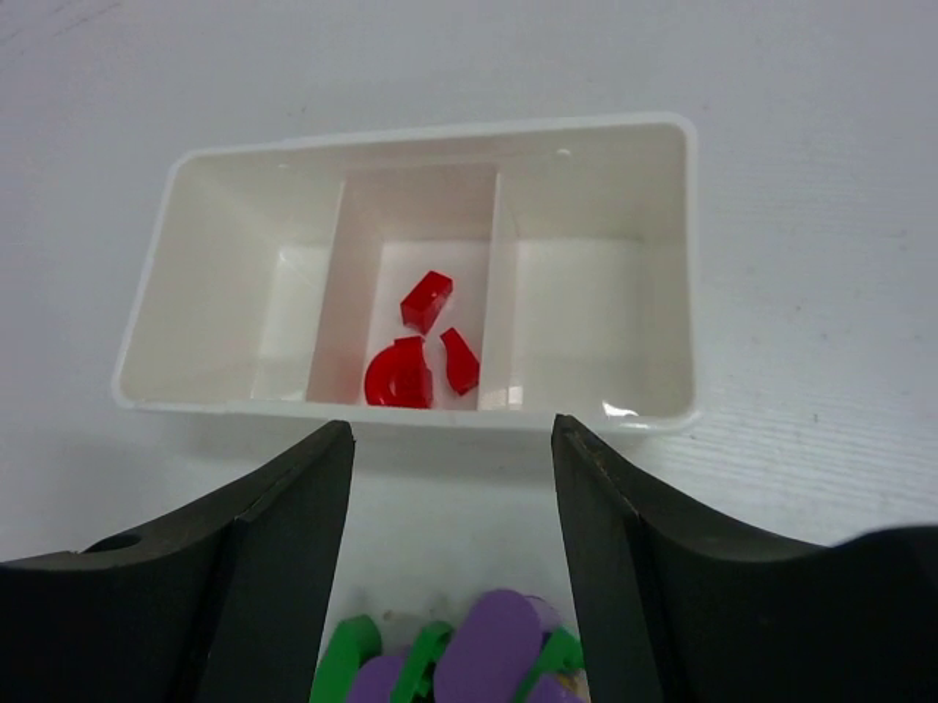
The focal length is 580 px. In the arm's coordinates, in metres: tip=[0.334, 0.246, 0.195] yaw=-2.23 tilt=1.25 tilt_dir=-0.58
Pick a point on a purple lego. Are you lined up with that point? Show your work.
Purple lego: at (490, 655)
Going straight down, the gripper lands at: (536, 507)
Error right in the picture ≈ -0.019 m
Error up in the picture ≈ -0.067 m
Picture right, in the arm's axes = (cos(yaw), sin(yaw)) = (cos(-2.23), sin(-2.23)) = (-0.612, -0.790)
Picture up, in the arm's axes = (-sin(yaw), cos(yaw)) = (0.790, -0.612)
Move = error right * picture right + error up * picture up = -0.019 * (-0.612, -0.790) + (-0.067) * (0.790, -0.612) = (-0.041, 0.056) m
Target = tip + move = (0.334, 0.246) + (-0.041, 0.056) = (0.293, 0.302) m
Length of the move = sqrt((-0.041)^2 + 0.056^2) = 0.069 m
Lined up (within 0.02 m)? 0.069 >= 0.02, so no
